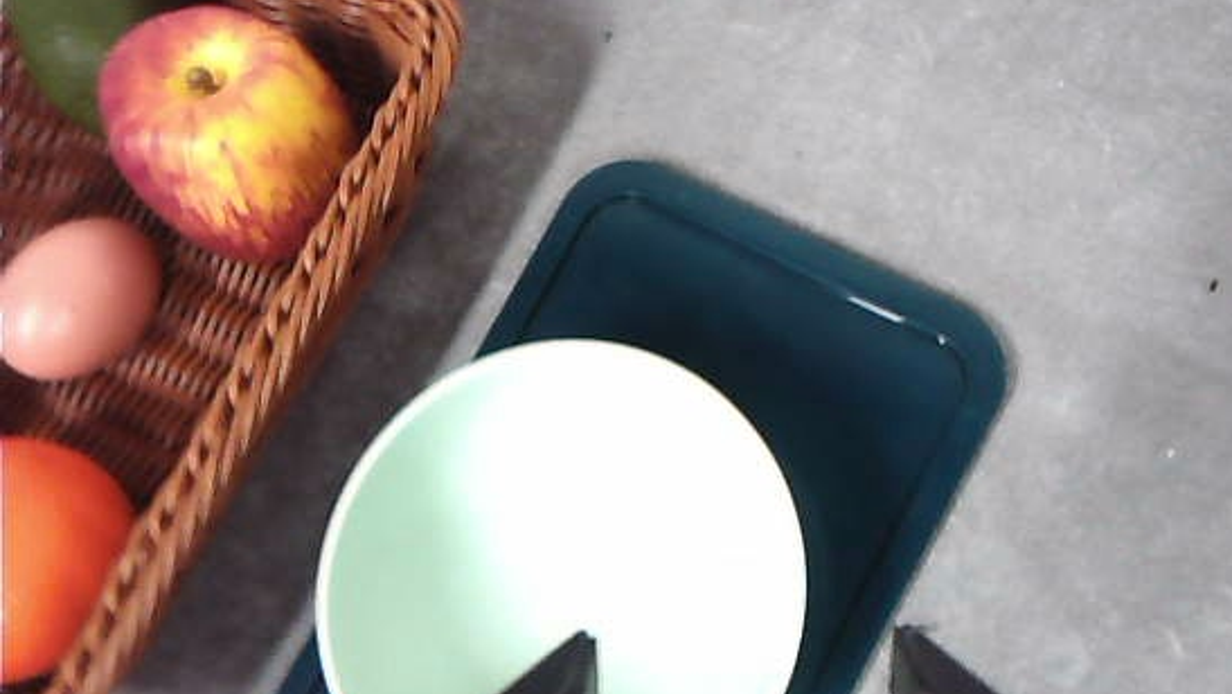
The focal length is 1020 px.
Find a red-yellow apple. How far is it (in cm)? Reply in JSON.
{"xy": [228, 122], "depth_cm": 29.2}
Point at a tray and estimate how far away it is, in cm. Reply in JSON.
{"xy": [868, 377], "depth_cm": 32.8}
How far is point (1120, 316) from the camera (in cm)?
32.3
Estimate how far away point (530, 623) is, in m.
0.32
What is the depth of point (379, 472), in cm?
28.8
